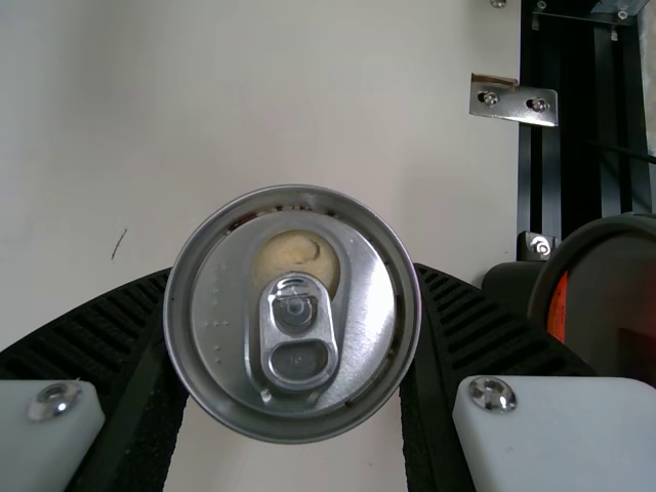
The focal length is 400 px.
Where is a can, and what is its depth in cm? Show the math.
Pixel: (292, 301)
Edge pixels: (235, 428), (350, 198)
Size in the image = √((350 - 235)² + (428 - 198)²) = 257 px
Real size ≈ 6.1 cm
Depth = focal length · real size / size in the image = 400 · 6.1 / 257 = 9.5 cm
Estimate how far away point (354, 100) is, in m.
0.311
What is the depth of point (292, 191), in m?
0.104
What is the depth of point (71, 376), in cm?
7.9
